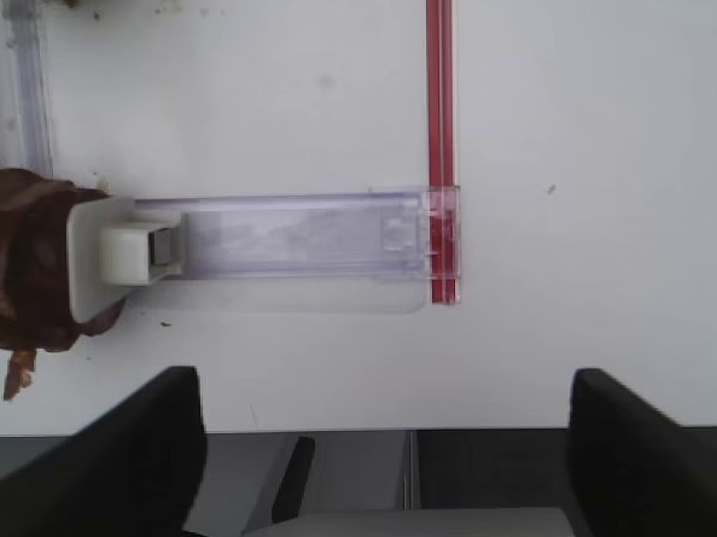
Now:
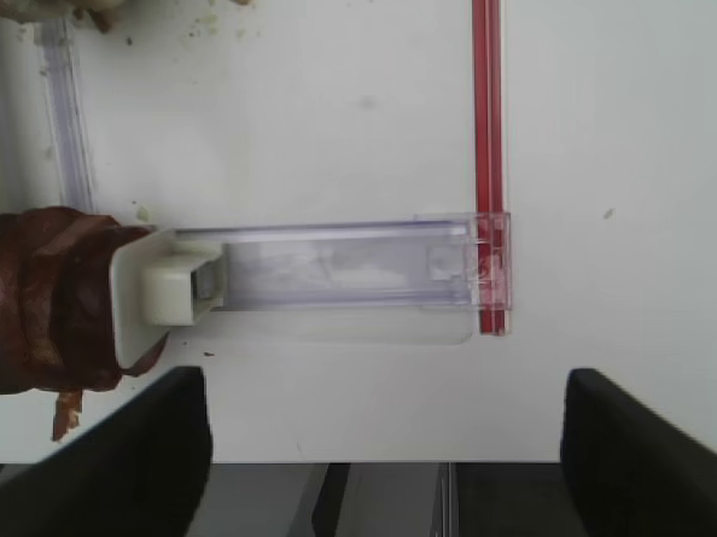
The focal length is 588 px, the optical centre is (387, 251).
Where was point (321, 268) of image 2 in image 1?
[278, 238]
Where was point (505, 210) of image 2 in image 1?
[455, 184]
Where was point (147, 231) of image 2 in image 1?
[106, 194]
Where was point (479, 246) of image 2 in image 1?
[431, 218]
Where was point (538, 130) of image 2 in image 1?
[486, 109]
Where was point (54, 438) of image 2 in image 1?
[6, 397]
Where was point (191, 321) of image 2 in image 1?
[147, 281]
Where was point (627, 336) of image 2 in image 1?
[569, 306]
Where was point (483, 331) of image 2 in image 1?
[434, 300]
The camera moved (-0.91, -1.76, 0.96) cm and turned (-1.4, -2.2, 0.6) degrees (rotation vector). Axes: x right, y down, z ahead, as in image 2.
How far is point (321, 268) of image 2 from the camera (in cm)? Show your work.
Match in image 1: (278, 238)
Lens distortion: small
Without the rotation = (278, 238) rotated by (1.4, 2.2, -0.6) degrees = (301, 225)
Disparity in y = 225 - 268 = -43 px
Pixels from centre = 225 - 251 = -26 px
Depth = (focal length * move down - pixels from centre * move ahead) / disparity = (588 * (-1.76) - (-26) * 0.96) / (-43) = (-1034.88 - (-24.96)) / (-43) = -1009.92 / (-43) = 23.5 cm
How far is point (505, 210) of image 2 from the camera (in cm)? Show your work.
Match in image 1: (455, 184)
Lens distortion: small
Without the rotation = (455, 184) rotated by (1.4, 2.2, -0.6) degrees = (477, 168)
Disparity in y = 168 - 210 = -42 px
Pixels from centre = 168 - 251 = -83 px
Depth = (focal length * move down - pixels from centre * move ahead) / disparity = (588 * (-1.76) - (-83) * 0.96) / (-42) = (-1034.88 - (-79.68)) / (-42) = -955.2 / (-42) = 22.7 cm
